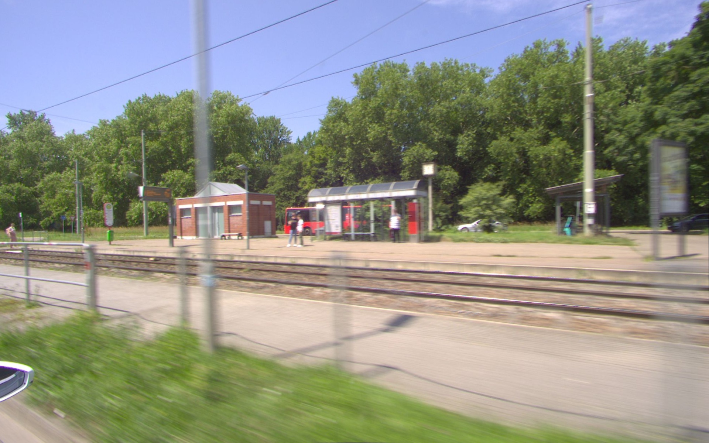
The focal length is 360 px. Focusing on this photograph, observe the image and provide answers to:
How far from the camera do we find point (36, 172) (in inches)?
3079

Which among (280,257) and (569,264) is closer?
(569,264)

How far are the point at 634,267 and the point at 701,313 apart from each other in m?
3.21

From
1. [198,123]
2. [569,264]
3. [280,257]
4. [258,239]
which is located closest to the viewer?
[198,123]

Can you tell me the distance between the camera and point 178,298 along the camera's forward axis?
5.92 metres

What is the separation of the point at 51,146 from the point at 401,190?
9249 cm

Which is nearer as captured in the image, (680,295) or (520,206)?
(680,295)

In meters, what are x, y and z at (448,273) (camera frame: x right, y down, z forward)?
(2.50, 1.15, 9.62)

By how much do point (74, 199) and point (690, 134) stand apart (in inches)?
3180

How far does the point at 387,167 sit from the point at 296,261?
39551 millimetres

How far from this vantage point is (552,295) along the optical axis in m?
7.01

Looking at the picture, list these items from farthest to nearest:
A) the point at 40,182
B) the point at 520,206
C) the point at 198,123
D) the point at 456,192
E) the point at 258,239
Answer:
1. the point at 40,182
2. the point at 456,192
3. the point at 520,206
4. the point at 258,239
5. the point at 198,123

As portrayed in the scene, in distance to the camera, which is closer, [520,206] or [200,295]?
[200,295]

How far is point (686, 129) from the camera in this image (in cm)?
2149

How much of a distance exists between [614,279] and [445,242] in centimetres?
1028

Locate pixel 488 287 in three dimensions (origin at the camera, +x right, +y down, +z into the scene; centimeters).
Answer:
(283, 121, 768)

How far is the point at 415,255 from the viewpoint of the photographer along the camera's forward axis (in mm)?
12884

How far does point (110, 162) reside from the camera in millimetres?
63304

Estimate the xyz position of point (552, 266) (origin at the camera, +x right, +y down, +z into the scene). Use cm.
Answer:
(498, 92, 915)

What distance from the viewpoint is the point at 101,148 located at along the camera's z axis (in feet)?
202

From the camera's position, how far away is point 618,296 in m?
6.52

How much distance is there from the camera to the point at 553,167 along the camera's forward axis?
40.0 m

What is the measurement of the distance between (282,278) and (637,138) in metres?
28.9
